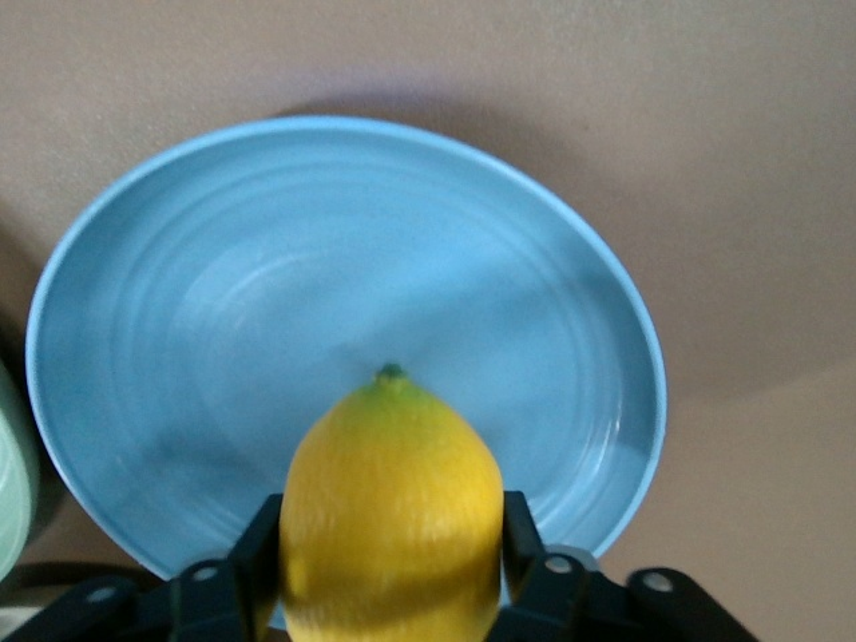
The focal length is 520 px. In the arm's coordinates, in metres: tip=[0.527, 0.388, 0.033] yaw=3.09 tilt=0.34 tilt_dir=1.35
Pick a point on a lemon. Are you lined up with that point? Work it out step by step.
Lemon: at (388, 496)
Going straight down, the gripper lands at: (407, 437)
Gap right in the image ~ 0.004 m
Gap up in the image ~ 0.042 m (as if seen from straight overhead; perspective puts the point's pixel below the landing spot)
Image right, in the arm's axes = (cos(yaw), sin(yaw)) = (cos(3.09), sin(3.09)) = (-0.999, 0.052)
Image up, in the arm's axes = (-sin(yaw), cos(yaw)) = (-0.052, -0.999)
Move = gap right * image right + gap up * image up = 0.004 * (-0.999, 0.052) + 0.042 * (-0.052, -0.999) = (-0.006, -0.042) m
New position = tip + move = (0.527, 0.388) + (-0.006, -0.042) = (0.521, 0.346) m
Distance to move = sqrt((-0.006)**2 + (-0.042)**2) = 0.042 m
Lined up (within 0.02 m)? 0.042 >= 0.02, so no
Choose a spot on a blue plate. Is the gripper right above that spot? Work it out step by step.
Blue plate: at (335, 294)
Going straight down, the gripper lands at: (407, 437)
Gap right in the image ~ -0.019 m
Gap up in the image ~ 0.063 m
Image right, in the arm's axes = (cos(yaw), sin(yaw)) = (cos(3.09), sin(3.09)) = (-0.999, 0.052)
Image up, in the arm's axes = (-sin(yaw), cos(yaw)) = (-0.052, -0.999)
Move = gap right * image right + gap up * image up = -0.019 * (-0.999, 0.052) + 0.063 * (-0.052, -0.999) = (0.016, -0.064) m
New position = tip + move = (0.527, 0.388) + (0.016, -0.064) = (0.543, 0.324) m
Distance to move = sqrt(0.016**2 + (-0.064)**2) = 0.066 m
Lined up (within 0.02 m)? 0.066 >= 0.02, so no
